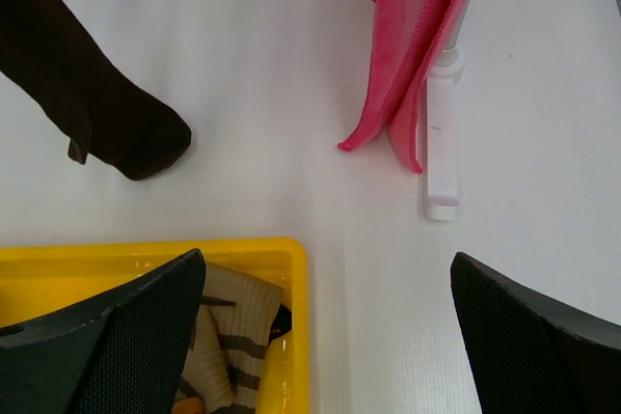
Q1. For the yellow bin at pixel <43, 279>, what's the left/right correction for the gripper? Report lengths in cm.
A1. 26.8cm to the left, approximately.

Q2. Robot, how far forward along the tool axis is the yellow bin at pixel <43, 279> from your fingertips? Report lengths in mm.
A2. The yellow bin at pixel <43, 279>: 110mm.

